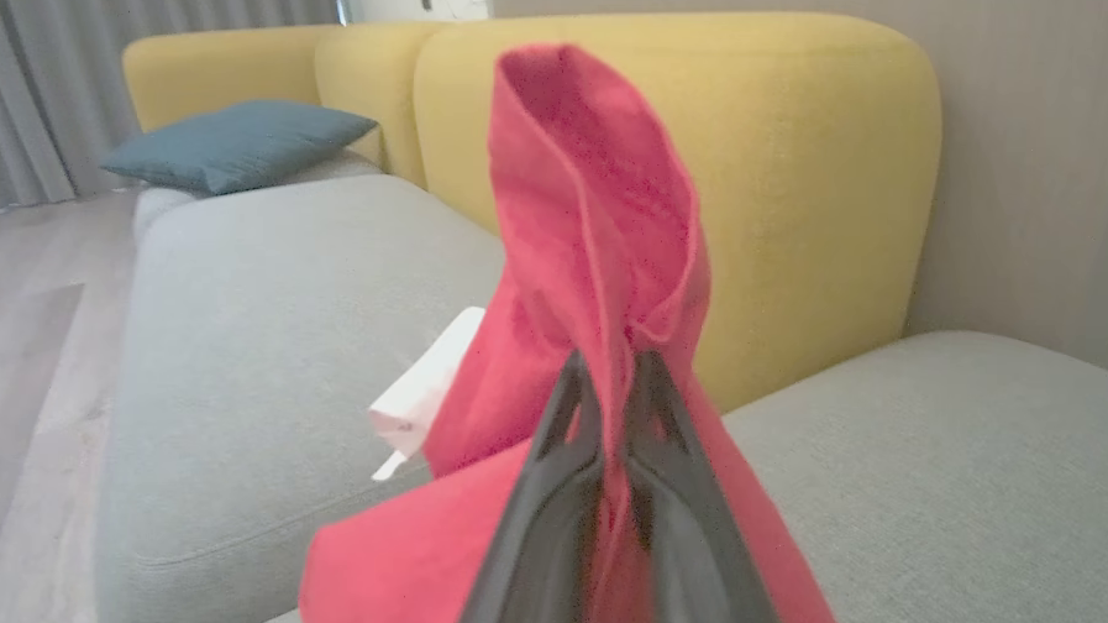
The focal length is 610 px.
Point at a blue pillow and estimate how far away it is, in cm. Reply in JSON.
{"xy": [230, 151], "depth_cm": 133.5}
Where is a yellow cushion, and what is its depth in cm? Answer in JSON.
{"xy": [794, 98], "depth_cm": 56.6}
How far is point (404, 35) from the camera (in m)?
1.500
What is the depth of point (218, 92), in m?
2.235
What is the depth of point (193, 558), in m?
0.444
